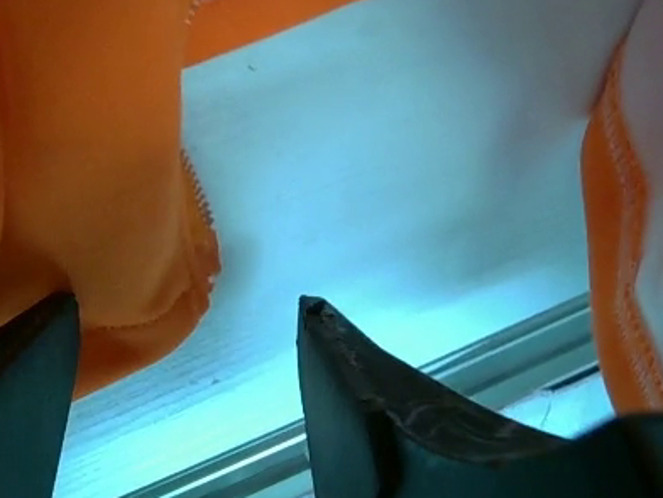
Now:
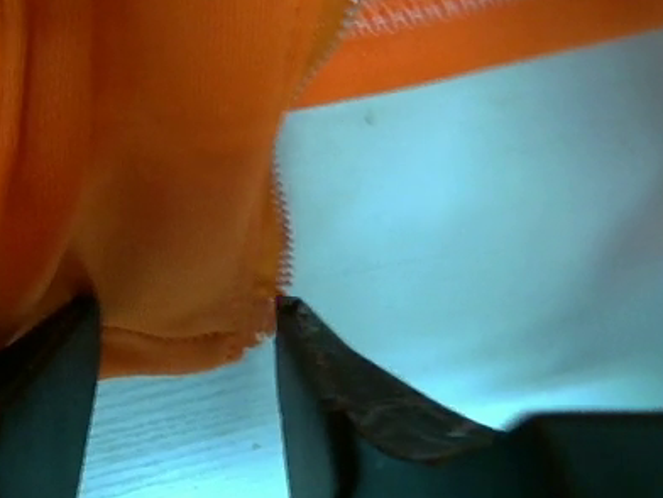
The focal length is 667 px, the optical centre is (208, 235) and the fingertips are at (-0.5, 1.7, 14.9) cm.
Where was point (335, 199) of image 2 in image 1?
[236, 143]
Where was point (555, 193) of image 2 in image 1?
[438, 105]
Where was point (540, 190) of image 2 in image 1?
[423, 104]
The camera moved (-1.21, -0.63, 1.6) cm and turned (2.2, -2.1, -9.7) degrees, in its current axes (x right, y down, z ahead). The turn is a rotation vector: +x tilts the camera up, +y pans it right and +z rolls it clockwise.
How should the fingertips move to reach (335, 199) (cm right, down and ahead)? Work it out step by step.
Match in image 1: (236, 143)
Lens distortion: small
Corrected for the turn = (236, 143) rotated by (-2.2, 2.1, 9.7) degrees = (273, 177)
Disparity in x = 273 - 335 = -62 px
Pixels from centre = 273 - 208 = 65 px
Depth = (focal length · move right - pixels from centre · move ahead) / disparity = (667 · (-1.21) - 65 · 1.6) / (-62) = (-807.07 - 104) / (-62) = -911.07 / (-62) = 14.7 cm
Right of the camera = (x - centre x) · depth / focal length = (335 - 208) · 14.7 / 667 = 2.8 cm
Down from the camera = (y - centre y) · depth / focal length = (199 - 235) · 14.7 / 667 = -0.8 cm
Offset = (right, down, depth) - fingertips = (2.8, -0.8, 14.7) - (-0.5, 1.7, 14.9) = (3.3, -2.5, -0.2) cm
Is that point where the fingertips would close? no
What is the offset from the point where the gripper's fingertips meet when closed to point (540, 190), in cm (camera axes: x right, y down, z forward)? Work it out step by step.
Match in image 1: (423, 104)
Lens distortion: small
Corrected for the turn = (423, 104) rotated by (-2.2, 2.1, 9.7) degrees = (466, 169)
Disparity in x = 466 - 540 = -74 px
Pixels from centre = 466 - 208 = 258 px
Depth = (focal length · move right - pixels from centre · move ahead) / disparity = (667 · (-1.21) - 258 · 1.6) / (-74) = (-807.07 - 412.8) / (-74) = -1219.87 / (-74) = 16.5 cm
Right of the camera = (x - centre x) · depth / focal length = (540 - 208) · 16.5 / 667 = 8.2 cm
Down from the camera = (y - centre y) · depth / focal length = (190 - 235) · 16.5 / 667 = -1.1 cm
Offset = (right, down, depth) - fingertips = (8.2, -1.1, 16.5) - (-0.5, 1.7, 14.9) = (8.7, -2.8, 1.6) cm
Is that point where the fingertips would close? no
